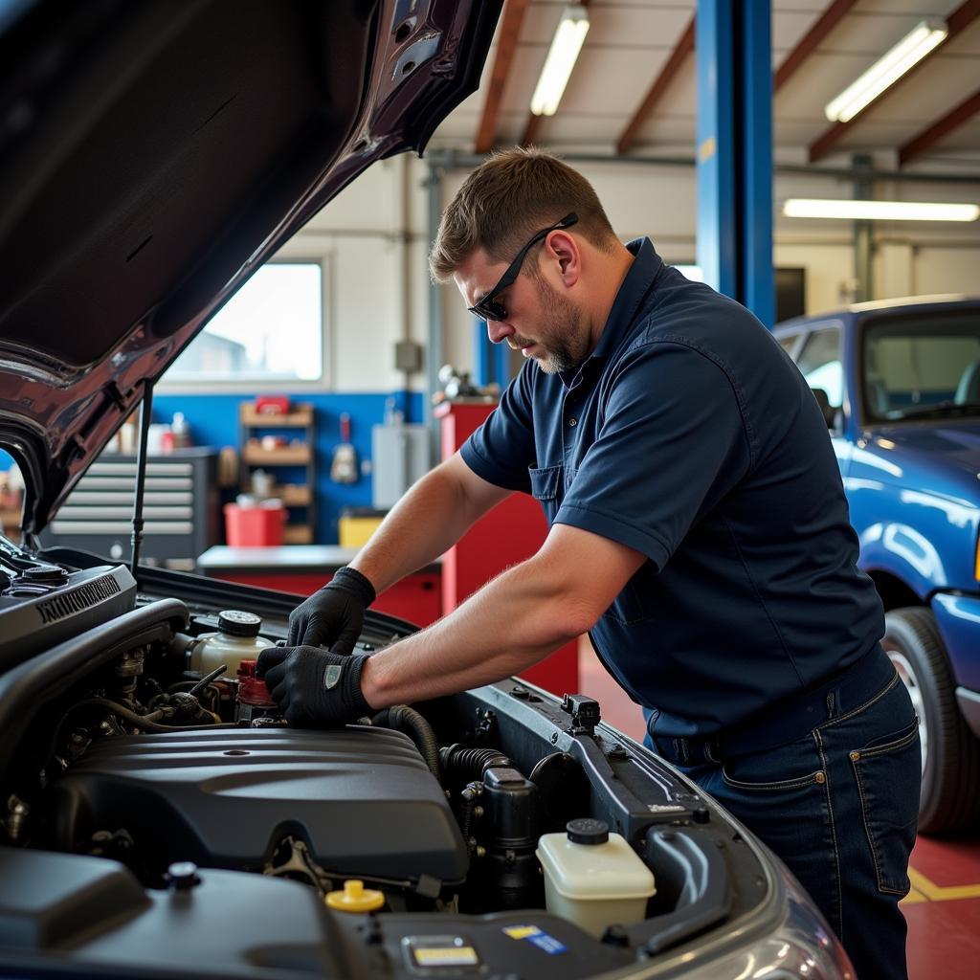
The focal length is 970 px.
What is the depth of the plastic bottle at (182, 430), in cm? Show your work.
Endpoints: (177, 411), (184, 448)
Real size: about 34.1 cm
Apparent size = sqrt((184 - 177)^2 + (448 - 411)^2) = 38 px
Depth = focal length * real size / apparent size = 970 * 34.1 / 38 = 870.4 cm
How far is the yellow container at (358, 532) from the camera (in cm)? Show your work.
Endpoints: (338, 522), (381, 522)
Real size: about 32.1 cm
Apparent size = 381 - 338 = 43 px
Depth = focal length * real size / apparent size = 970 * 32.1 / 43 = 724.1 cm
